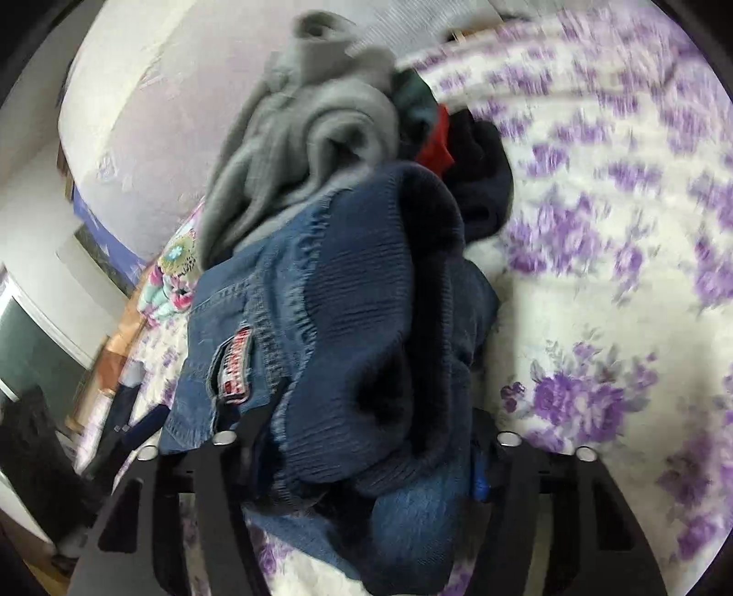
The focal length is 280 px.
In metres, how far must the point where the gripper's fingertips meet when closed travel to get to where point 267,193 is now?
0.144

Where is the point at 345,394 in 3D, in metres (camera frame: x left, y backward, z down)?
(0.006, -0.070, 0.021)

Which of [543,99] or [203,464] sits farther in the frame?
[543,99]

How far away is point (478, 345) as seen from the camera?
0.115 meters

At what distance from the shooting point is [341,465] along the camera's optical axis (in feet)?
0.219

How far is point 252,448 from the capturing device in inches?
2.87

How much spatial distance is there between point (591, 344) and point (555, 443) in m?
0.043

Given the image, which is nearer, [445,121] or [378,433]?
[378,433]

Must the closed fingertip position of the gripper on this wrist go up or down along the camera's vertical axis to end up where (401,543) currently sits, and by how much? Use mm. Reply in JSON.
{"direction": "down", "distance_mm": 31}

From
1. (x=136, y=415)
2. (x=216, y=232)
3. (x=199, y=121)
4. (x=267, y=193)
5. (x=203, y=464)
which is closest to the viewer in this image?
(x=203, y=464)

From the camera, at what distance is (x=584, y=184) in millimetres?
130

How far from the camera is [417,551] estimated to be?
5.9cm

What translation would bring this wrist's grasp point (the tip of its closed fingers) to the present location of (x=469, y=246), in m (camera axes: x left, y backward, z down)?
(-0.062, -0.034, -0.077)

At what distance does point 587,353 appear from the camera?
8.7 centimetres

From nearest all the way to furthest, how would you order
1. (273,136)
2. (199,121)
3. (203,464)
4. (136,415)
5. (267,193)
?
1. (203,464)
2. (273,136)
3. (267,193)
4. (136,415)
5. (199,121)

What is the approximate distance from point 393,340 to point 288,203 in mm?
145

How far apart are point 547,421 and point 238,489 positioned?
0.348ft

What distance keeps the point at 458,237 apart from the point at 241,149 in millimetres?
178

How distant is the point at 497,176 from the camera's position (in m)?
0.173

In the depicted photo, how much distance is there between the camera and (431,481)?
2.76 inches

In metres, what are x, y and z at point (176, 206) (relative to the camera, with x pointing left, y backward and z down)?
(0.651, -0.750, -0.361)

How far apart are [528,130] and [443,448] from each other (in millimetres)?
287

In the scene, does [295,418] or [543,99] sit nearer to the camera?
[295,418]

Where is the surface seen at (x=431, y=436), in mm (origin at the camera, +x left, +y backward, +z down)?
(-18, -74, 35)

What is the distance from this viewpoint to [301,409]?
0.247 ft

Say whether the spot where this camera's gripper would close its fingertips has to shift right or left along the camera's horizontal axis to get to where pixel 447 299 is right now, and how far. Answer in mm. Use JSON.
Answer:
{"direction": "right", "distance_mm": 24}
